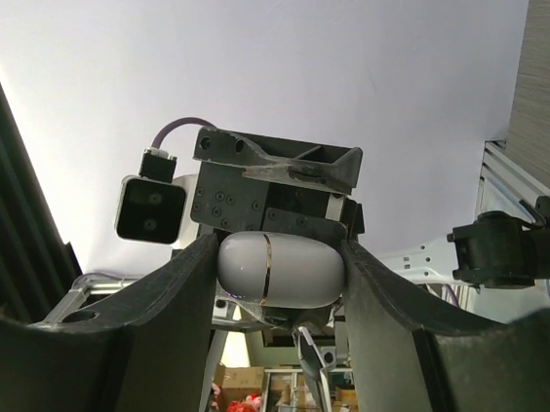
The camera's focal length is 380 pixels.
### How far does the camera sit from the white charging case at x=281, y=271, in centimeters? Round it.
Estimated at 14 cm.

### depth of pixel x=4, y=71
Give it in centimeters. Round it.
Approximately 72 cm.

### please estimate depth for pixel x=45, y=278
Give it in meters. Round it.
2.87 m or so.

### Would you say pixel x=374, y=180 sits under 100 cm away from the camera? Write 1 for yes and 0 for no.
1

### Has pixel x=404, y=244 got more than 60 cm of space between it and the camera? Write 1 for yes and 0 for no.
1

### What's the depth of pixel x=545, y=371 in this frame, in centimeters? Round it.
It's roughly 4 cm from the lens.

